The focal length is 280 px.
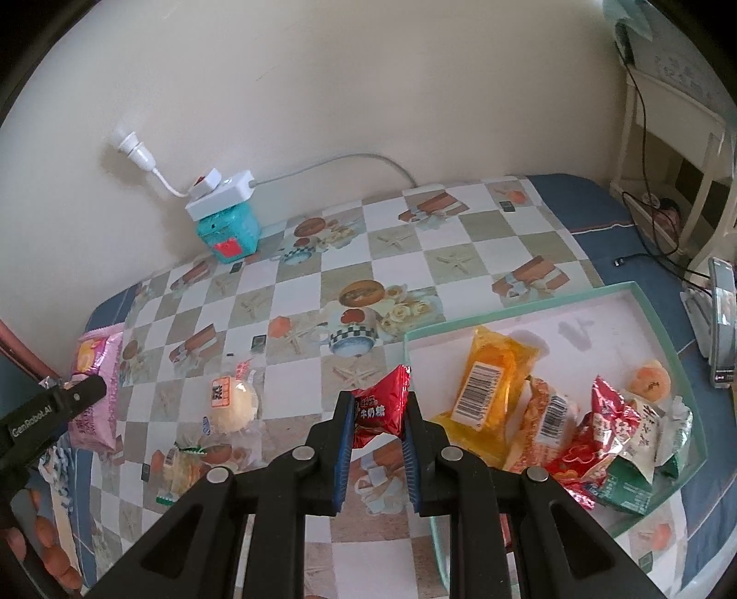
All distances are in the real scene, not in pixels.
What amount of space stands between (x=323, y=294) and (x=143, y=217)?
41.1 centimetres

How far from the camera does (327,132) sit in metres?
0.339

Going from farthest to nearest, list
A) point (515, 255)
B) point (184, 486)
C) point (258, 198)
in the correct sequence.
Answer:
point (258, 198)
point (515, 255)
point (184, 486)

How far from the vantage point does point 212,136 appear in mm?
301

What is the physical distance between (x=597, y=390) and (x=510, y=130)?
1.400 feet

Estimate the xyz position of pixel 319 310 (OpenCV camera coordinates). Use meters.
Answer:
(-0.062, -0.016, 0.323)

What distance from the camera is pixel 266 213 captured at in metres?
0.436

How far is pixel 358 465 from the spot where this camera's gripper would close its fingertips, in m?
0.126

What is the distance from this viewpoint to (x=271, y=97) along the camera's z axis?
0.912 ft

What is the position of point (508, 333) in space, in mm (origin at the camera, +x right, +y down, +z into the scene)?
(134, 8, 258)

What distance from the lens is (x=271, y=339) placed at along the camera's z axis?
31.5 centimetres

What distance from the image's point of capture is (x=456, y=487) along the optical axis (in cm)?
6.4

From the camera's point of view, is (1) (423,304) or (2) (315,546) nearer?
(2) (315,546)

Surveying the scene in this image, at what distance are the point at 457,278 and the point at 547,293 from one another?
0.109m

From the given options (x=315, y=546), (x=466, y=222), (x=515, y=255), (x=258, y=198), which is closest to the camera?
(x=315, y=546)

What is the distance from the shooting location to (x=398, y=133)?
354 millimetres

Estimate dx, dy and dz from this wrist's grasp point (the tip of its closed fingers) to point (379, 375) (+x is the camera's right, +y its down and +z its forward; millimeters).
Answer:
(5, 11, 136)

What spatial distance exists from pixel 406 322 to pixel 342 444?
0.218 meters

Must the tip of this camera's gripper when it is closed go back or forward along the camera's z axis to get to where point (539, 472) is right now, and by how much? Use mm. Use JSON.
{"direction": "back", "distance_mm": 66}

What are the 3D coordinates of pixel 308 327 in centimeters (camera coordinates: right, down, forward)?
(-7.2, 0.3, 31.4)

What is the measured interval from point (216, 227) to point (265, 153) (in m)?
0.134

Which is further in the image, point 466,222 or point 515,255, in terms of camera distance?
point 466,222

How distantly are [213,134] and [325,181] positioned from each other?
20.1cm

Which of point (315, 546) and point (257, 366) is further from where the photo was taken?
point (257, 366)

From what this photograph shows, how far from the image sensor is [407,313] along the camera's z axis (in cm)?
29.8

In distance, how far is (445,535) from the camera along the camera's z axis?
169mm

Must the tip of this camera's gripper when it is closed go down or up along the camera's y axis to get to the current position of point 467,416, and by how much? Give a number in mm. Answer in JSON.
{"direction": "down", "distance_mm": 29}
